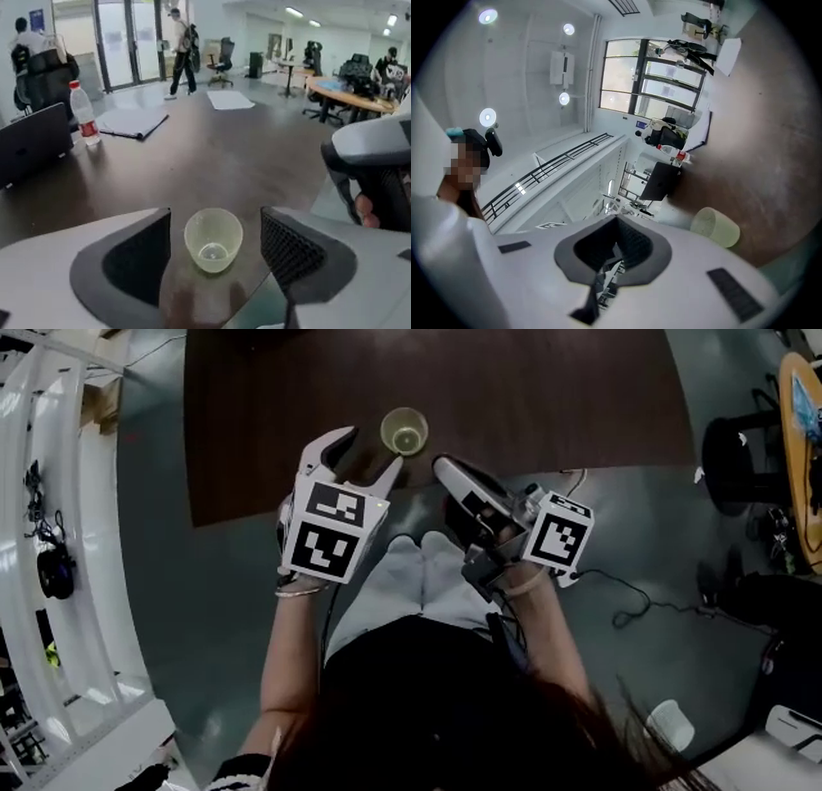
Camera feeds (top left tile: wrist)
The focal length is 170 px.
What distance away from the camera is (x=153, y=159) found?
19.21 inches

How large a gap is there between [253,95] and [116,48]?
338.6 cm

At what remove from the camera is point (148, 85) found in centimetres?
394.2

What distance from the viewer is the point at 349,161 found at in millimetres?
81

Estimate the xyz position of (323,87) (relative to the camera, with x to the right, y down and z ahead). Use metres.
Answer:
(0.986, -0.601, 1.114)

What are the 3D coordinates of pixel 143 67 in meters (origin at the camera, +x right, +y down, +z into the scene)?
(-1.635, -2.417, 3.708)

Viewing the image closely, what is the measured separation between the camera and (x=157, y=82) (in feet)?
13.39

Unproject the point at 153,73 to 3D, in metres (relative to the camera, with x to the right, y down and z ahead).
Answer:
(-1.420, -2.345, 3.945)

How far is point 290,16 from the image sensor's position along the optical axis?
3765mm

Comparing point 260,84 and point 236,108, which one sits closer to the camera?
point 236,108

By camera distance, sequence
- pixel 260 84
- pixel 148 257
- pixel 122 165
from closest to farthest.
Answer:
1. pixel 148 257
2. pixel 122 165
3. pixel 260 84

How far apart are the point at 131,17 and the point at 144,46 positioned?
0.79 meters

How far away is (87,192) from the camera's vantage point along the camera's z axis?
1.278 ft

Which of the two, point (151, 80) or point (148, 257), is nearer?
point (148, 257)

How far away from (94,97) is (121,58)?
3.748 feet

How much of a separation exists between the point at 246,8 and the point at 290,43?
188.6 centimetres

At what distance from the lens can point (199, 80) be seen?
12.830ft

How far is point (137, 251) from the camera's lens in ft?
0.25

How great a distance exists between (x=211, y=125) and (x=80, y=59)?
3.87 meters

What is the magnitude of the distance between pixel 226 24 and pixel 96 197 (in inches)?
217.93

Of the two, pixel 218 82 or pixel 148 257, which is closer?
pixel 148 257

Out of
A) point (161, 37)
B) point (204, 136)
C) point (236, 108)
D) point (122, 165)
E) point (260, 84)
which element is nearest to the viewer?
point (122, 165)

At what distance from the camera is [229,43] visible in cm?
331.4
